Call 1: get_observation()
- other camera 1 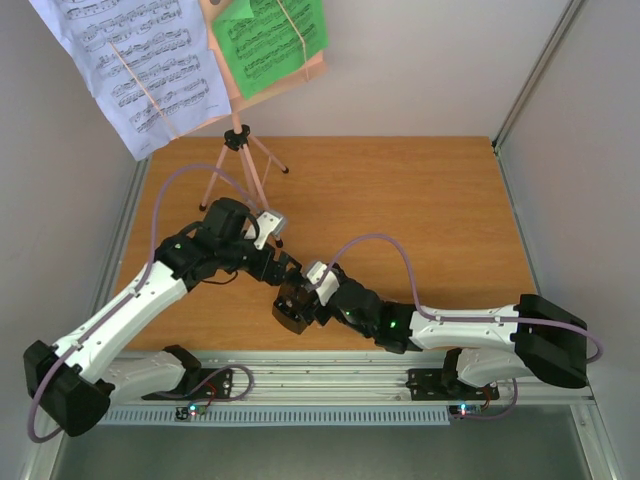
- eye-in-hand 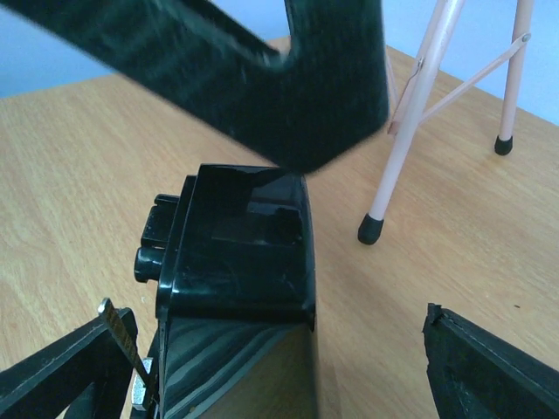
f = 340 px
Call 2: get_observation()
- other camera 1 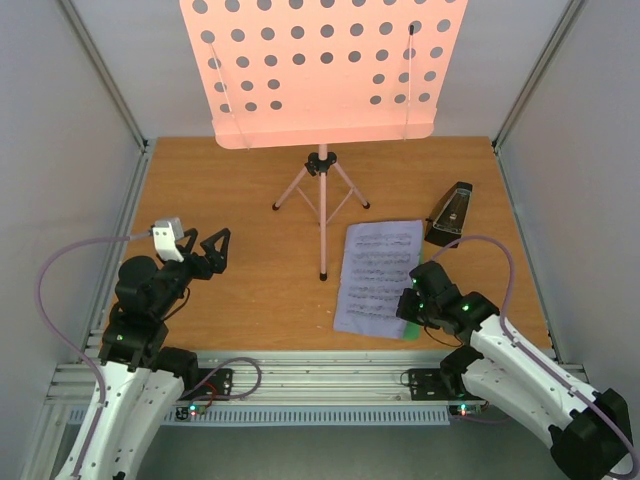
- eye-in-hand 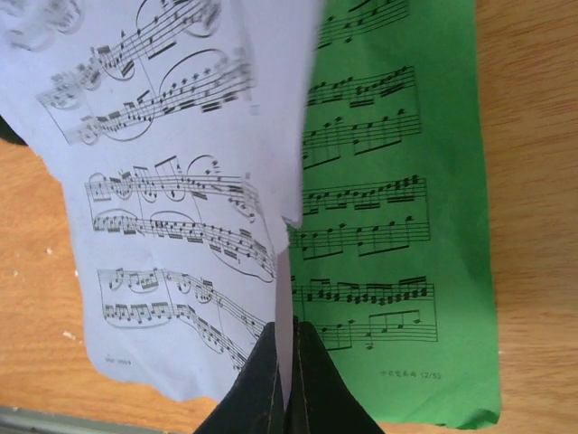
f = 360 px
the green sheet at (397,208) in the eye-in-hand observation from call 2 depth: 13 cm.
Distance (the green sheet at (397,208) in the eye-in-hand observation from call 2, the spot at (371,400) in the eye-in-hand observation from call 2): 8 cm.
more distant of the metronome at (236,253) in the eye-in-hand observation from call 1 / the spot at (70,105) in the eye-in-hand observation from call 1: The spot at (70,105) in the eye-in-hand observation from call 1.
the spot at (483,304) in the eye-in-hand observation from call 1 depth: 29 cm.
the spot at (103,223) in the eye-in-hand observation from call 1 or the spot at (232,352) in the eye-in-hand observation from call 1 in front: The spot at (232,352) in the eye-in-hand observation from call 1.
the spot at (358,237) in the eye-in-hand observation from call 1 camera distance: 32 cm.
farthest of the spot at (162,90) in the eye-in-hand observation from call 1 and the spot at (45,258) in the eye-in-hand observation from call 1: The spot at (45,258) in the eye-in-hand observation from call 1.
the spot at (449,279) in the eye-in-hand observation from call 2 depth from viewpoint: 13 cm.
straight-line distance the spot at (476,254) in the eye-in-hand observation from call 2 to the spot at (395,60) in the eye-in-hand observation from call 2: 8 cm.
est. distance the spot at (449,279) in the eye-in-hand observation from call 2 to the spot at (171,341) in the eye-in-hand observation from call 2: 14 cm.
